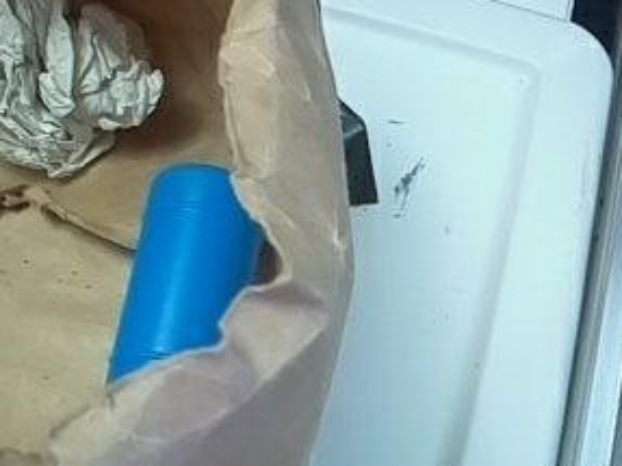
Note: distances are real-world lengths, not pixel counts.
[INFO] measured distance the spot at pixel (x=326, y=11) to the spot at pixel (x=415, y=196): 84 millimeters.
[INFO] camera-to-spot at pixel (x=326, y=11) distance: 277 millimeters.
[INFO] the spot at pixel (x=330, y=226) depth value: 82 millimeters.
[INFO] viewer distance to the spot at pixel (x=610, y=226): 227 millimeters.
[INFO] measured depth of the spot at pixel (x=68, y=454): 60 millimeters.
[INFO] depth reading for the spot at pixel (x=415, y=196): 238 millimeters.
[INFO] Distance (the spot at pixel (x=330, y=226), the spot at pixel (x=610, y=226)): 172 millimeters.
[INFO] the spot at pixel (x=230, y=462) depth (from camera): 70 millimeters.
